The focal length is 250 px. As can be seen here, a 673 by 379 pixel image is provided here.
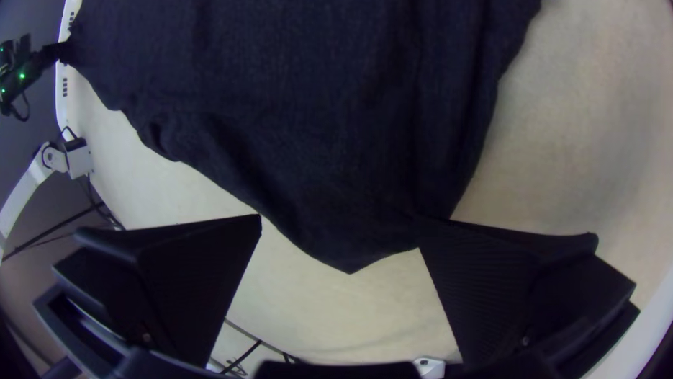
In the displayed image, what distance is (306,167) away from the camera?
4.62 inches

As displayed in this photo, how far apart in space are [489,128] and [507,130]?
0.010 m

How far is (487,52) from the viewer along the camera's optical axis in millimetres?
79

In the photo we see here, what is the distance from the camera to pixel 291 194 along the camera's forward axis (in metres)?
0.135

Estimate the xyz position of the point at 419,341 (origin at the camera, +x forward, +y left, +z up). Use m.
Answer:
(0.168, -0.067, -0.127)

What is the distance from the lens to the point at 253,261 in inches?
7.34

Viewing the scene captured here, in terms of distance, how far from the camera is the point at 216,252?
72 mm

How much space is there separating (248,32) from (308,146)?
0.224 feet

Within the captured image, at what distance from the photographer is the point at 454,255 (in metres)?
0.076

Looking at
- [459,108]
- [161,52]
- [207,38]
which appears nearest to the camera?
[459,108]

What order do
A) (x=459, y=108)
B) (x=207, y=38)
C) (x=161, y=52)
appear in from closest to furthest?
(x=459, y=108)
(x=207, y=38)
(x=161, y=52)

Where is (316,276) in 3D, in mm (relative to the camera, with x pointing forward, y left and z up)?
(169, 14, -62)

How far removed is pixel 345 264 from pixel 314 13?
0.136 metres

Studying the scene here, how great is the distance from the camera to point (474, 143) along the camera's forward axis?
0.095 metres

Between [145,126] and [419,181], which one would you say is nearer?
[419,181]

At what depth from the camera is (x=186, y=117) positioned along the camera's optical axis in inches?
5.34

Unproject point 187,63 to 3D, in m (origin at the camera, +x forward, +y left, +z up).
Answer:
(0.120, 0.095, 0.076)

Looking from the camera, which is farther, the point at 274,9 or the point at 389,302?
the point at 389,302

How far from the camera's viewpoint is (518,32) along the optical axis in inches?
2.73

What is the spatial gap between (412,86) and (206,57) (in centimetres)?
11.5

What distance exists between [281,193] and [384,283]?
0.087 meters

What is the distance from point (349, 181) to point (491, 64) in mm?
85

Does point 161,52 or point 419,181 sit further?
point 161,52
